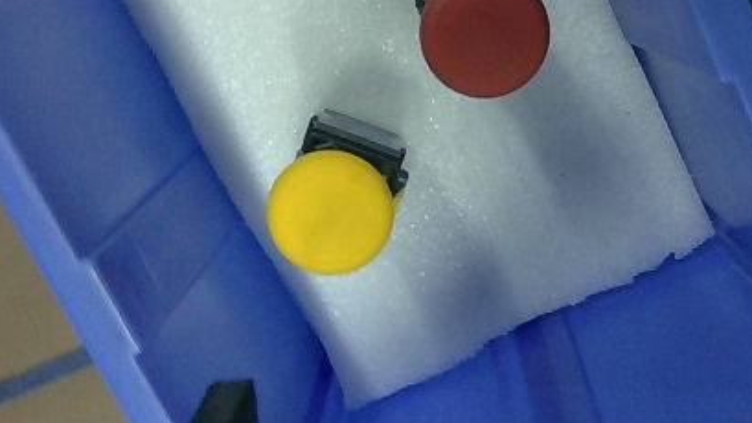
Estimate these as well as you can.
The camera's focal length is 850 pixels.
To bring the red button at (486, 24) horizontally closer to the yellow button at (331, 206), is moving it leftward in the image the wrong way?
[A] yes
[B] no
B
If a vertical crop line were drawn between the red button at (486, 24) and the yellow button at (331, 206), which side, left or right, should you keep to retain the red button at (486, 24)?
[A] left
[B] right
B
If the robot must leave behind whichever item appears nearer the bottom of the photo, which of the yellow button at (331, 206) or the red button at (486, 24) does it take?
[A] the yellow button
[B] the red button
B
